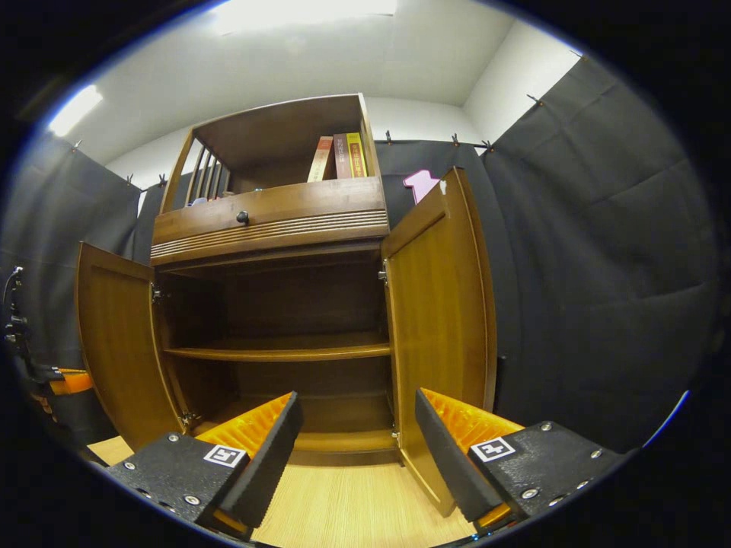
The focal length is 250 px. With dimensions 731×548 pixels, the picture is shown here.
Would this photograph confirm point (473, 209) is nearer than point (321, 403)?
Yes

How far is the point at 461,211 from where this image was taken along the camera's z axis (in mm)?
189

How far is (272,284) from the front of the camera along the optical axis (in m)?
0.83

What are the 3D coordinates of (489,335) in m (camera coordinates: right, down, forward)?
(0.098, 0.053, 0.167)

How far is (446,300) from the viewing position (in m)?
0.24

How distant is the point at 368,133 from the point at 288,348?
2.125 feet

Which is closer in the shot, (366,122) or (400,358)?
(400,358)

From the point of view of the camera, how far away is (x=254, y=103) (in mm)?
1712

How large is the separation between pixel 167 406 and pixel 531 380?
4.557ft

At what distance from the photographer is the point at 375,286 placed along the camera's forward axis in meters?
0.87

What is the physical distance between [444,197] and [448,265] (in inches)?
2.91

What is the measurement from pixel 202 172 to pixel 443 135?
7.132ft

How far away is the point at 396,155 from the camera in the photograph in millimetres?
1159

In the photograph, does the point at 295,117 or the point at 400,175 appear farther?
the point at 400,175

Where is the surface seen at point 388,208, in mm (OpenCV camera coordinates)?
(108, -340, 1072)

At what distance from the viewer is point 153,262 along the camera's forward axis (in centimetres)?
41.6

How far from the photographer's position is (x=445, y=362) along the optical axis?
23.6cm

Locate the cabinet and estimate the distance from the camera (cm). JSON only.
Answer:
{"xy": [274, 227], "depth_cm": 44.7}
